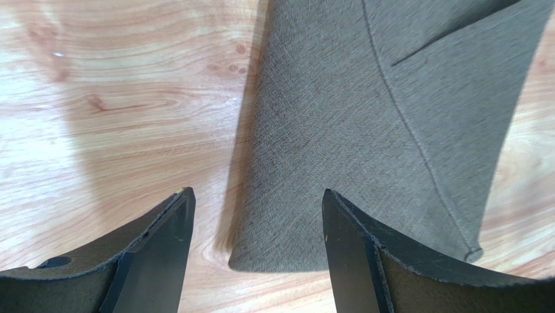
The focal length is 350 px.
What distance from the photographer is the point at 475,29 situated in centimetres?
26.4

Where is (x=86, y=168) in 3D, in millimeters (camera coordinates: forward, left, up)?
(165, 93, -6)

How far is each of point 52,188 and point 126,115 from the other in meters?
0.049

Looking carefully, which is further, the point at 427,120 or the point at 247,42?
the point at 427,120

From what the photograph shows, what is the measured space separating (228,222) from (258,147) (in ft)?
0.156

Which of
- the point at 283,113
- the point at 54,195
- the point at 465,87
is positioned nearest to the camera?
the point at 54,195

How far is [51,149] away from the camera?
157 mm

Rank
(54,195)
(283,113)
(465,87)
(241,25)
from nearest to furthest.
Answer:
(54,195), (241,25), (283,113), (465,87)

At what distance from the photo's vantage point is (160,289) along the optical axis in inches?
3.86

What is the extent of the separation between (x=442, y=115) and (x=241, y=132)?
0.159 m

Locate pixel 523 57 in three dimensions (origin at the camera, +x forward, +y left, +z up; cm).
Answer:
(29.3, -20.1, 8.1)

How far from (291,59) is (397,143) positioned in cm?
10.2

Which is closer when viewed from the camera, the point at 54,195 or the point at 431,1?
the point at 54,195

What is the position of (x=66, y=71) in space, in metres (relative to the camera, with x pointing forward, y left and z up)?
(0.154, 0.097, 0.039)

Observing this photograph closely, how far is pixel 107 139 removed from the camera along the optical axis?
167 millimetres

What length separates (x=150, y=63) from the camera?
0.170 metres

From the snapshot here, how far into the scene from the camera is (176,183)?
18.6 centimetres

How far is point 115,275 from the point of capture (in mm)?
68

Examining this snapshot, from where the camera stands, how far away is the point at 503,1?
273 millimetres

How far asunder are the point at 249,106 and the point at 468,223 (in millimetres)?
219

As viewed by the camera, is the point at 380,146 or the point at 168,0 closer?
the point at 168,0

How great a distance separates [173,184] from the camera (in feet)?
0.609

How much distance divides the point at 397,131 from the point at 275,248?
0.385 feet
